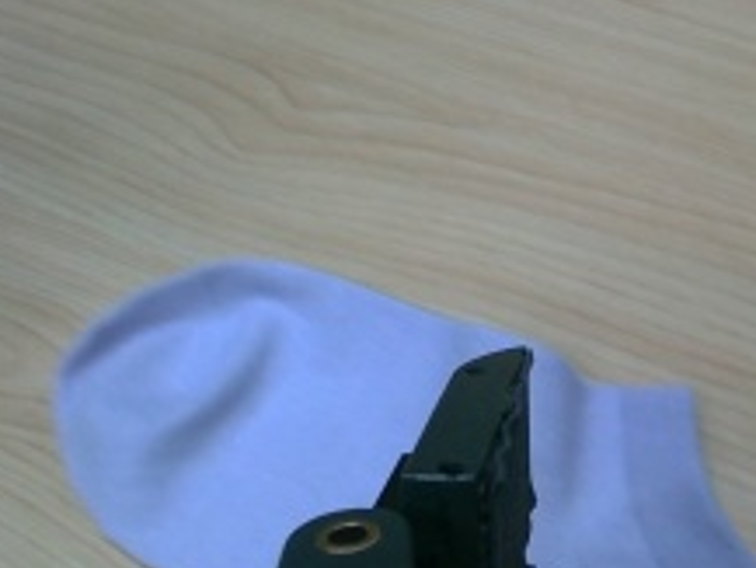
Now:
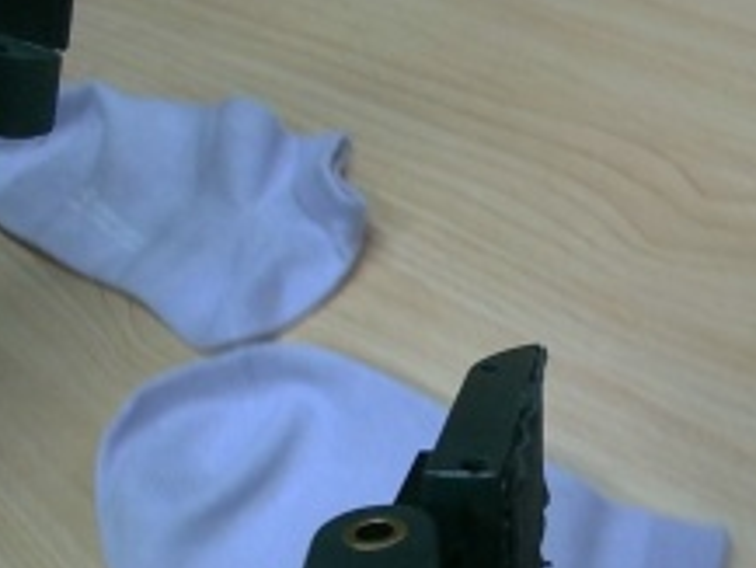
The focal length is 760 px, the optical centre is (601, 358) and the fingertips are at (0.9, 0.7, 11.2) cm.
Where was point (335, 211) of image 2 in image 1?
out of view
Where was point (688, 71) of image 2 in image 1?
[306, 1]
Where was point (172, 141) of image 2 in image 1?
out of view
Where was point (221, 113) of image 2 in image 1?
out of view
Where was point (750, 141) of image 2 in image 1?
[348, 59]
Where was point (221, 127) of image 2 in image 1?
out of view
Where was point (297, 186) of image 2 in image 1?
out of view
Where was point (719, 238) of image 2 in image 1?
[301, 142]
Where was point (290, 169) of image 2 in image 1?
out of view
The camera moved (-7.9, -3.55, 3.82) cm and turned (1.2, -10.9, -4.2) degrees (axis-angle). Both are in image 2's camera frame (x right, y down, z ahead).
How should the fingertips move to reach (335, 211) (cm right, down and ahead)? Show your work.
Same point in image 1: out of view, so can't triangulate
Depth by eye ≈ 24.2 cm
Right of the camera = (x - centre x) × depth / focal length = (335 - 601) × 24.2 / 760 = -8.5 cm
Down from the camera = (y - centre y) × depth / focal length = (211 - 358) × 24.2 / 760 = -4.7 cm
Offset = (right, down, depth) - fingertips = (-8.5, -4.7, 24.2) - (0.9, 0.7, 11.2) = (-9.4, -5.4, 13.0) cm
Between the fingers? no
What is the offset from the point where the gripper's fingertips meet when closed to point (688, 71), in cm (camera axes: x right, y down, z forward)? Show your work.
Same point in image 1: (306, 1)
Lens distortion: small
With the camera's turn undone = (306, 1) rotated by (-1.2, 10.9, 4.2) degrees = (489, 23)
Shift in x = 489 - 688 = -199 px
Pixels from centre = 489 - 601 = -112 px
Depth = (focal length × move right - pixels from centre × move ahead) / shift = (760 × (-7.9) - (-112) × 3.82) / (-199) = (-6004 - (-427.84)) / (-199) = -5576.16 / (-199) = 28.0 cm
Right of the camera = (x - centre x) × depth / focal length = (688 - 601) × 28.0 / 760 = 3.2 cm
Down from the camera = (y - centre y) × depth / focal length = (71 - 358) × 28.0 / 760 = -10.6 cm
Offset = (right, down, depth) - fingertips = (3.2, -10.6, 28.0) - (0.9, 0.7, 11.2) = (2.3, -11.3, 16.8) cm
Between the fingers? no
